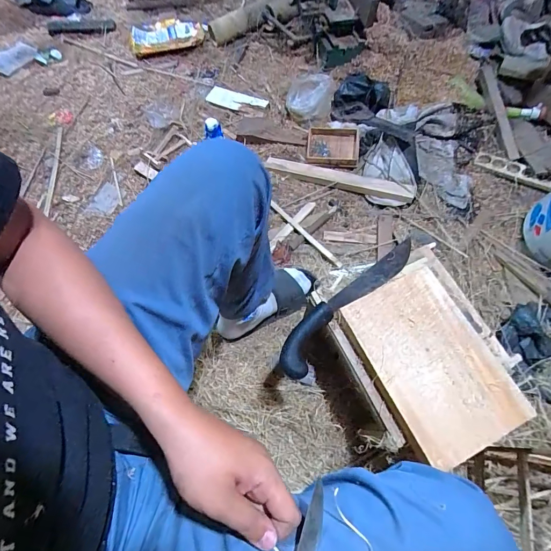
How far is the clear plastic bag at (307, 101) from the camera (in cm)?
115.1
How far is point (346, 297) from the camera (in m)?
0.61
